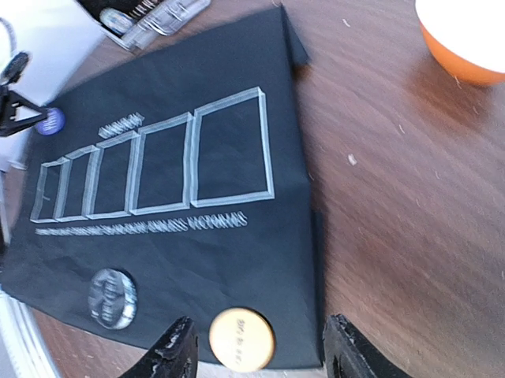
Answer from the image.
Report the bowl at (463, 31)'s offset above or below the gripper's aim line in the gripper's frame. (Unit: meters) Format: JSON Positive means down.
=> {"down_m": -0.160}
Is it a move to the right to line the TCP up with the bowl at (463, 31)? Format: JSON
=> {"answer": true}
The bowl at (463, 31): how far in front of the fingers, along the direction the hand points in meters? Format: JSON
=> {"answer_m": 0.165}
